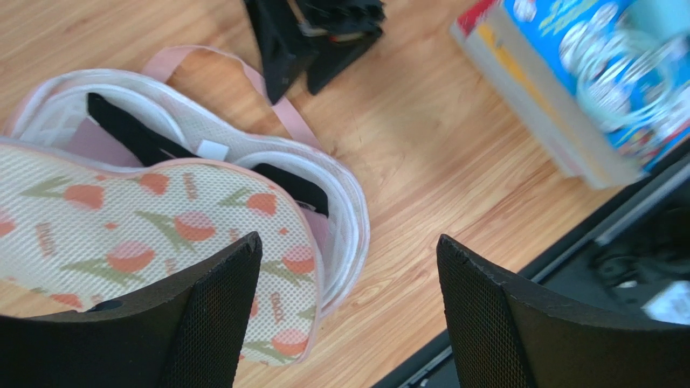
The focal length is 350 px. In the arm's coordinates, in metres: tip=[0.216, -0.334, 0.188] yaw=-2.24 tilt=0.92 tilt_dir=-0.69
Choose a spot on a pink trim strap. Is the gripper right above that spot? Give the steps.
Pink trim strap: at (159, 69)
Spot straight below the gripper: (342, 227)
Gap right in the image ≈ -0.176 m
Gap up in the image ≈ 0.147 m
Image right, in the arm's axes = (cos(yaw), sin(yaw)) = (cos(-2.24), sin(-2.24)) = (-0.620, -0.784)
Image up, in the arm's axes = (-sin(yaw), cos(yaw)) = (0.784, -0.620)
Move = gap right × image right + gap up × image up = -0.176 × (-0.620, -0.784) + 0.147 × (0.784, -0.620) = (0.224, 0.047) m
Target = tip + move = (0.216, -0.334) + (0.224, 0.047) = (0.440, -0.287) m
Length of the move = √(0.224² + 0.047²) = 0.229 m
Lined up (within 0.02 m)? 0.229 ≥ 0.02, so no
